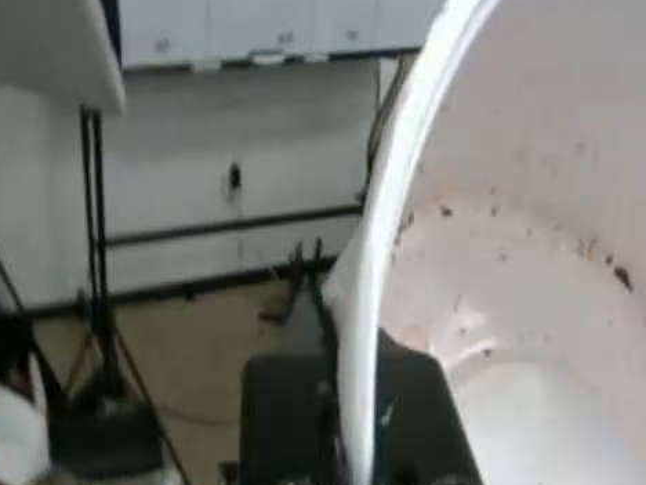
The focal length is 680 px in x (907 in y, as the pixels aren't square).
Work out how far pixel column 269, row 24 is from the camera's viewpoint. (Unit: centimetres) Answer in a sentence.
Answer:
In camera coordinates, pixel column 269, row 24 has a depth of 279.9 cm.
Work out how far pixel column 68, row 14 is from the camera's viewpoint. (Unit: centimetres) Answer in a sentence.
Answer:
In camera coordinates, pixel column 68, row 14 has a depth of 136.5 cm.
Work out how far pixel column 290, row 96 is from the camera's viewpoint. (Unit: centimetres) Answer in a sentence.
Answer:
In camera coordinates, pixel column 290, row 96 has a depth of 307.8 cm.
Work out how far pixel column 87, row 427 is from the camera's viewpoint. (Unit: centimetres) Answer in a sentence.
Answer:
In camera coordinates, pixel column 87, row 427 has a depth of 208.0 cm.
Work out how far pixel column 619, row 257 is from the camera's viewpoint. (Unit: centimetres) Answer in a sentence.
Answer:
In camera coordinates, pixel column 619, row 257 has a depth of 23.0 cm.
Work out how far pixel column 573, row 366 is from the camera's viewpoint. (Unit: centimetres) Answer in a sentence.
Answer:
In camera coordinates, pixel column 573, row 366 has a depth of 22.7 cm.
